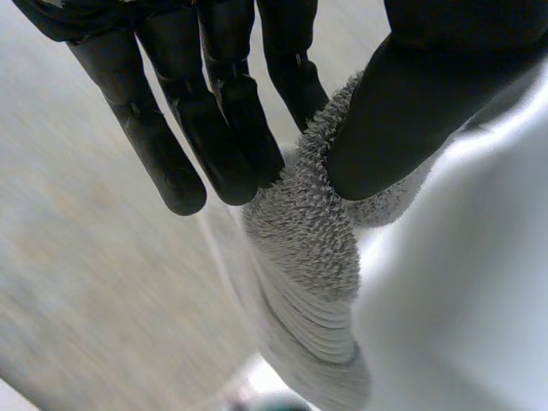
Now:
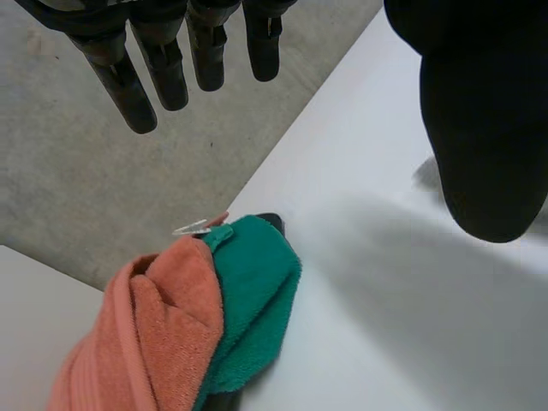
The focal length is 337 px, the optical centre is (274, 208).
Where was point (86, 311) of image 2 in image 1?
out of view
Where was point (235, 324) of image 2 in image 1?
out of view
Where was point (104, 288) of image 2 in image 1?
out of view
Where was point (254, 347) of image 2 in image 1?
out of view
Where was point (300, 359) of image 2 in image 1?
out of view
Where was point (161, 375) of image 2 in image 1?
out of view
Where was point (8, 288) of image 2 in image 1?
out of view
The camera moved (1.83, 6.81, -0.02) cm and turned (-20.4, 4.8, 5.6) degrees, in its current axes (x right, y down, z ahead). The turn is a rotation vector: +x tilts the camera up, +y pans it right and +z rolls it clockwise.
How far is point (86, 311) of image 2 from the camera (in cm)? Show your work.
In image 1: out of view, so can't triangulate
Depth ≈ 59.8 cm
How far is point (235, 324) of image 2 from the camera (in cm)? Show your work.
In image 1: out of view, so can't triangulate
Depth ≈ 28.5 cm
